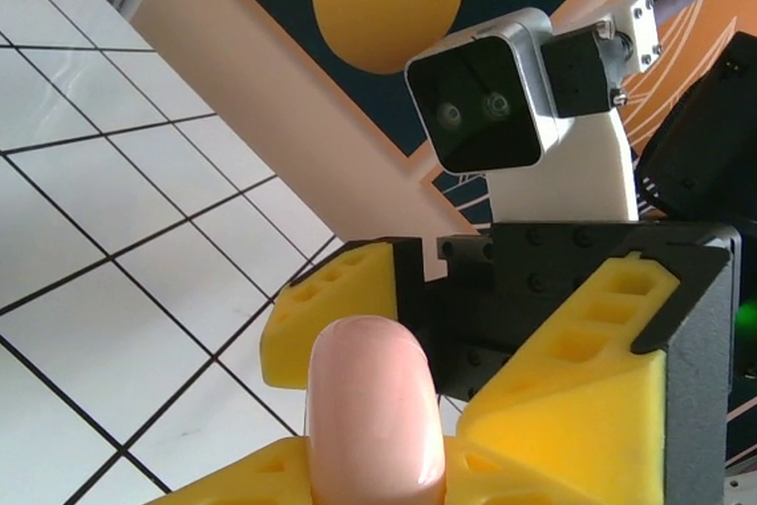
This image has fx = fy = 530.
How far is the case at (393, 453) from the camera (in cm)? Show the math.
True size ~ 1.9 cm
Edges: (308, 453), (444, 453)
Size in pixels = 444 - 308 = 136 px
Depth = focal length * true size / size in pixels = 530 * 1.9 / 136 = 7.4 cm
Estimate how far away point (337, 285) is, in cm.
17.2
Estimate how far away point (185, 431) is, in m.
0.319
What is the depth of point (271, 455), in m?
0.083
